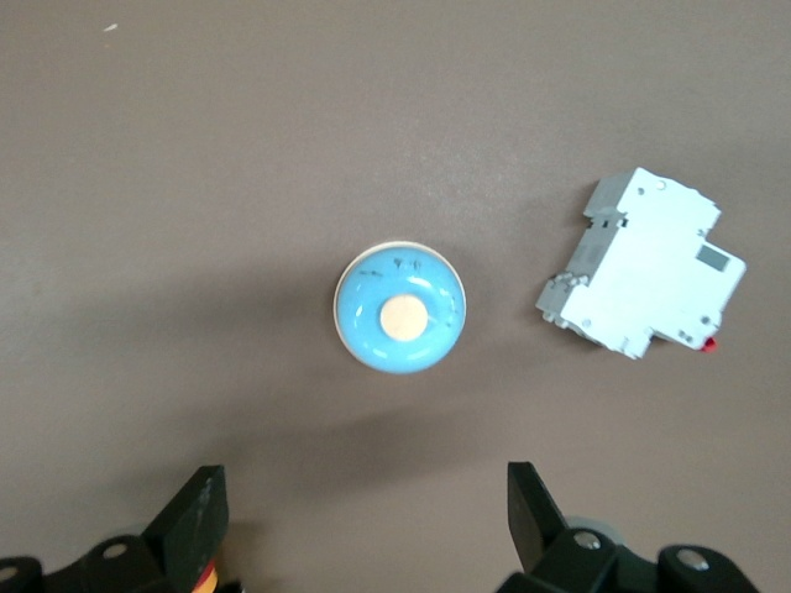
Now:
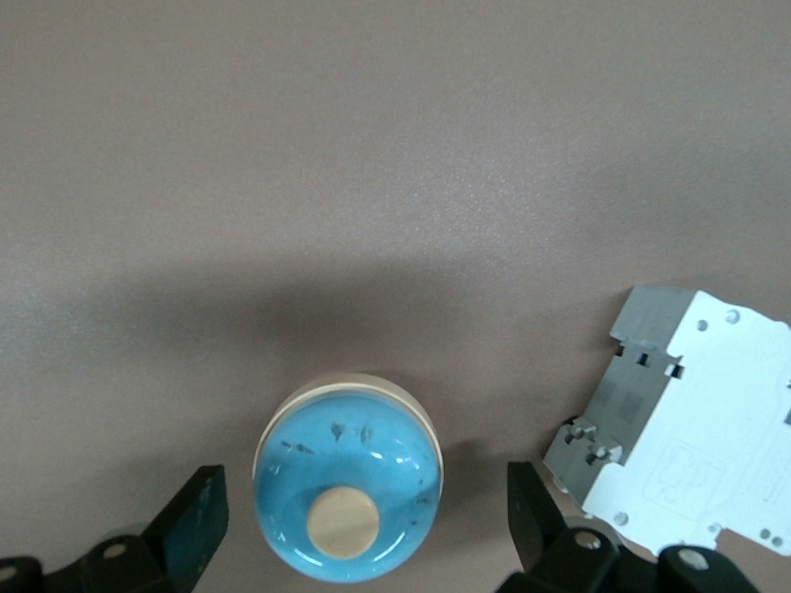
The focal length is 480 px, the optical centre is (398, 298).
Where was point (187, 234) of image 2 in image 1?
[285, 141]
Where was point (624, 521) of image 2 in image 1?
[588, 325]
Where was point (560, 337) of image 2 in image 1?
[548, 216]
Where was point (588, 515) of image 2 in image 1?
[565, 322]
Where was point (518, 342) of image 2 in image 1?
[518, 220]
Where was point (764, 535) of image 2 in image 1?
[681, 335]
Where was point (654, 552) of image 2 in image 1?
[608, 346]
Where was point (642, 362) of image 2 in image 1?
[604, 226]
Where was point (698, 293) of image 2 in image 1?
[638, 169]
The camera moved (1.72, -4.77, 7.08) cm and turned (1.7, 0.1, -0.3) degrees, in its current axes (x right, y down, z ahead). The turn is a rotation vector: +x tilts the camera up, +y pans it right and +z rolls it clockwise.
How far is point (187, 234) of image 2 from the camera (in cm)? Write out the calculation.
Match in image 1: (285, 141)
Lens distortion: small
Corrected for the turn = (285, 141) rotated by (-1.7, -0.1, 0.3) degrees = (286, 156)
Parallax in x = 286 − 187 = 99 px
Pixels from centre = 286 − 398 = -112 px
Depth = (focal length × move right − pixels from centre × move ahead) ÷ parallax = (480 × 1.72 − (-112) × 7.08) ÷ 99 = (825.6 − (-792.96)) ÷ 99 = 1618.56 ÷ 99 = 16.3 cm
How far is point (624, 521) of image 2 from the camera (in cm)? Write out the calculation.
Match in image 1: (588, 325)
Lens distortion: small
Corrected for the turn = (588, 325) rotated by (-1.7, -0.1, 0.3) degrees = (587, 340)
Parallax in y = 340 − 521 = -181 px
Pixels from centre = 340 − 298 = 42 px
Depth = (focal length × move down − pixels from centre × move ahead) ÷ parallax = (480 × (-4.77) − 42 × 7.08) ÷ (-181) = (-2289.6 − 297.36) ÷ (-181) = -2586.96 ÷ (-181) = 14.3 cm
